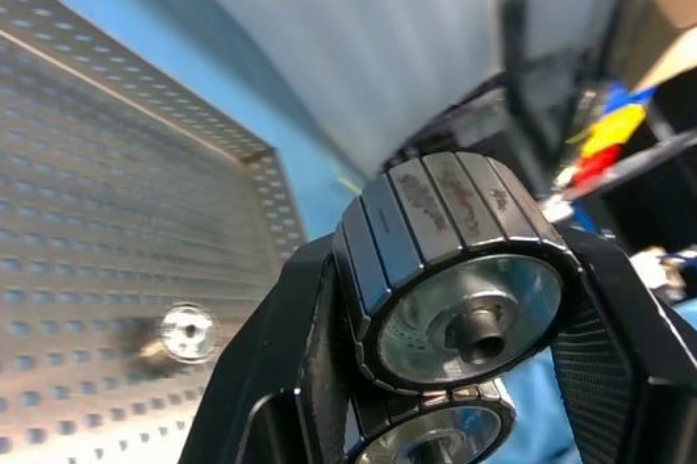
**Question:** In top-left-origin pixel coordinates, would checking whether the y of the shiny ribbed silver roller at (454, 267) exceeds the y of the metal roller at (425, 438) return true? Answer in JSON.
**Answer:** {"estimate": "no"}

**Question:** Which image half, right or left, should the arm drop a lid in so it shares a side with the shiny ribbed silver roller at (454, 267)? Answer in JSON.
**Answer:** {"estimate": "right"}

**Question:** Were the photo reflected across its horizontal midline, where would the shiny ribbed silver roller at (454, 267) end up, right or left? Answer in JSON.
**Answer:** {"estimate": "right"}

